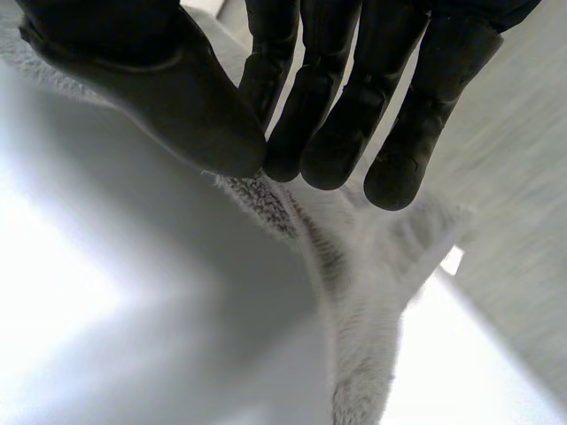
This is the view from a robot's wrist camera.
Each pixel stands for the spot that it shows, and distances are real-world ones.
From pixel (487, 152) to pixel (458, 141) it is 4.8 centimetres.
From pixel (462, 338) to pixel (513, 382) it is 9.2 centimetres.
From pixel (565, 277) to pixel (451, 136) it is 26.5 centimetres.
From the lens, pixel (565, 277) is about 49.6 centimetres away.
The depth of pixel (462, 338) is 51.8 centimetres.
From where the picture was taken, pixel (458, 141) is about 57.2 centimetres away.
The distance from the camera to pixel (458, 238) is 57.9 centimetres.
